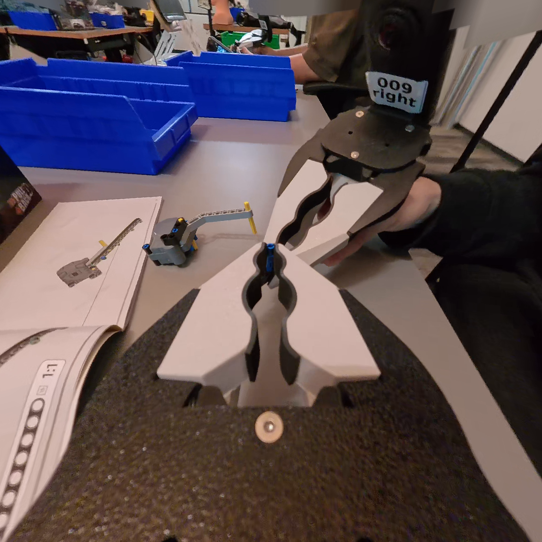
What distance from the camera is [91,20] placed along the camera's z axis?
7.260ft

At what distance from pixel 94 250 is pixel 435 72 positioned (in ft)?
1.034

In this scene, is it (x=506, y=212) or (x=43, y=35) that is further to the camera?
(x=43, y=35)

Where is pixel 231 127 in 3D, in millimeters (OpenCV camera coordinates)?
(-90, -329, 521)

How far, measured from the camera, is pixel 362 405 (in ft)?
0.189

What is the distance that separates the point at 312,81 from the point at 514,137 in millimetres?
2781

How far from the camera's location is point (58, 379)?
0.133 metres

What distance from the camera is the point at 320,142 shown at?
18.4 centimetres

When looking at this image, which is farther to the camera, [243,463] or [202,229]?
[202,229]

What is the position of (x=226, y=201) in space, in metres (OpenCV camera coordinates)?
(-0.061, -0.096, 0.314)

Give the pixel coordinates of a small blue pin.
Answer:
(270, 255)

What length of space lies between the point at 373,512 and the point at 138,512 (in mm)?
40

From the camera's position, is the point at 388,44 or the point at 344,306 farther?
the point at 388,44

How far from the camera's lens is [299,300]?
3.58 inches

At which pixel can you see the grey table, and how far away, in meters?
(234,164), 0.392 meters

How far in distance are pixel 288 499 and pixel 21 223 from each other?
382 mm

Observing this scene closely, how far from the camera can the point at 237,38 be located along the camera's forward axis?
1108mm

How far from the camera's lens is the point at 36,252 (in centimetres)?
23.5

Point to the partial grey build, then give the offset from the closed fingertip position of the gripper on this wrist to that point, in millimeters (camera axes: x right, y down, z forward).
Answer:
(173,243), offset (-90, -11, 56)

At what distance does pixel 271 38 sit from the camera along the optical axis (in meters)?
1.092

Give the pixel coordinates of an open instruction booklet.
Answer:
[73,264]
